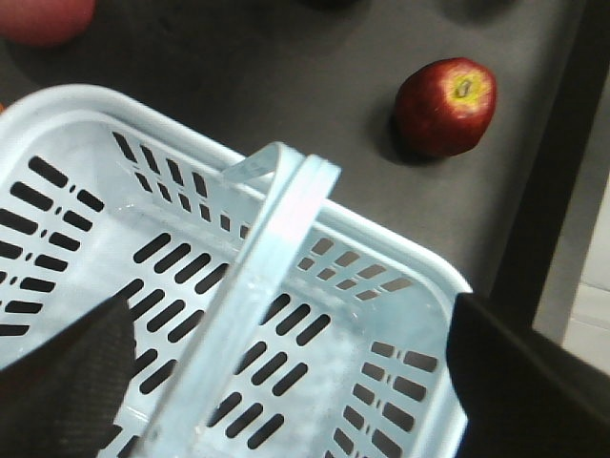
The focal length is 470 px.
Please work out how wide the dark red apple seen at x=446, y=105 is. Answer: Somewhere near 7.6 centimeters.
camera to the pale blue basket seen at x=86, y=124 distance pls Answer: I'd estimate 26.0 centimeters.
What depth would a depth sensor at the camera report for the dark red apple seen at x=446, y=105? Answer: Roughly 34.8 centimeters from the viewpoint.
